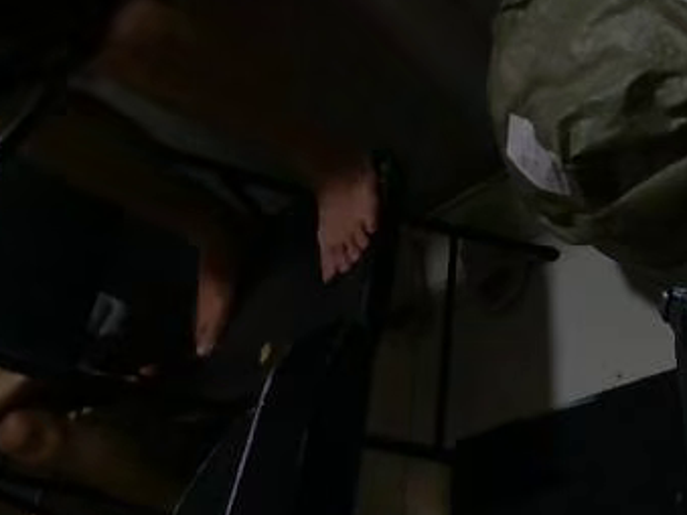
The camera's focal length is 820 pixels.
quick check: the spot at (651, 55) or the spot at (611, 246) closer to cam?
spot at (651, 55)
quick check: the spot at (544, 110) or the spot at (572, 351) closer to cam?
spot at (544, 110)
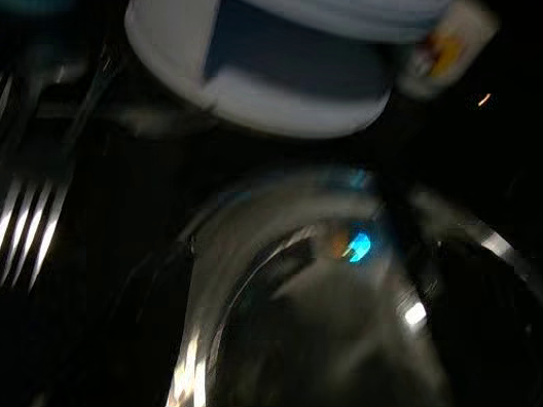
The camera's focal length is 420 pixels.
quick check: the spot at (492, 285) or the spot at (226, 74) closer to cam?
spot at (492, 285)
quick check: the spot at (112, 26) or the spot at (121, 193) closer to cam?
spot at (121, 193)
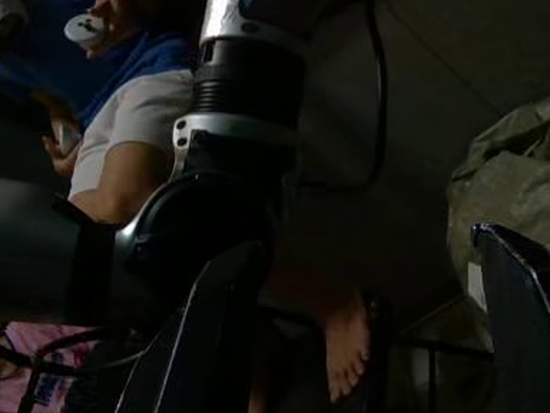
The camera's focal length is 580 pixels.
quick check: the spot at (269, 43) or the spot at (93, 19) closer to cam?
spot at (269, 43)
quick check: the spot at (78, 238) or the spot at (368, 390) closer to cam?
spot at (78, 238)
